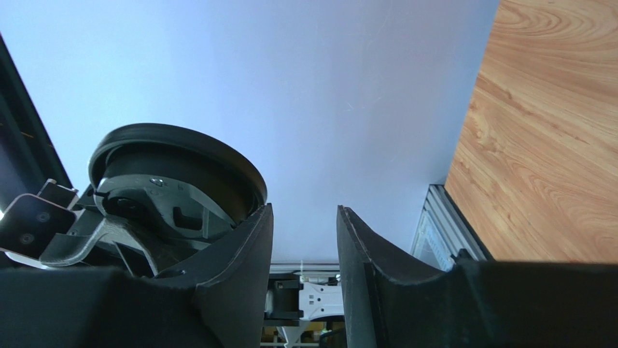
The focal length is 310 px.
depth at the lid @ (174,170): 6 inches
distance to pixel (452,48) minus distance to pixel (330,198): -8 inches
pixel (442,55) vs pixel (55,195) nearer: pixel (55,195)
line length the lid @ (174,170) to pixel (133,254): 3 inches
